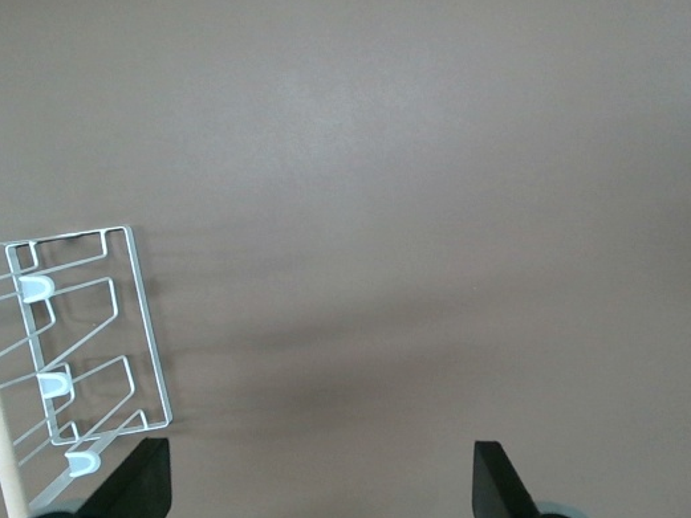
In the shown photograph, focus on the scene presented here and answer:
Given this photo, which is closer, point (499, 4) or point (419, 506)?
point (499, 4)

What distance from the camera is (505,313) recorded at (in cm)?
56.3

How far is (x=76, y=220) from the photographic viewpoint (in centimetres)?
55.2

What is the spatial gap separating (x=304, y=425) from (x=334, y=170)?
286mm

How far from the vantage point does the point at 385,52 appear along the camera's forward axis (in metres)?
0.527

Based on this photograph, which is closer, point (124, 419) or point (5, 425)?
point (5, 425)

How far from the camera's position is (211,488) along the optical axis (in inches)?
23.24

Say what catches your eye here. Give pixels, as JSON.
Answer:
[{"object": "rack", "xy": [55, 355]}]

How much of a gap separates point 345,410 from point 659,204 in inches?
16.21

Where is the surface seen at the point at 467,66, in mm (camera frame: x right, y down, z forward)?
(127, -200, 529)

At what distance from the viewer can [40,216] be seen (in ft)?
1.809

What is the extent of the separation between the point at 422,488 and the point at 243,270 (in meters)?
0.322

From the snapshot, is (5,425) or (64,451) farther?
(64,451)

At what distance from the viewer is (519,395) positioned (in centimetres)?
57.4

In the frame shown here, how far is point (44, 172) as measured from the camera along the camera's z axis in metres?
0.546

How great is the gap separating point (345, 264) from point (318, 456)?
0.223m

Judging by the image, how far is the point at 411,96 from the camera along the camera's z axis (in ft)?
1.748

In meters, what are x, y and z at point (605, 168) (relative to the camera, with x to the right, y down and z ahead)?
(0.279, -0.097, 0.541)
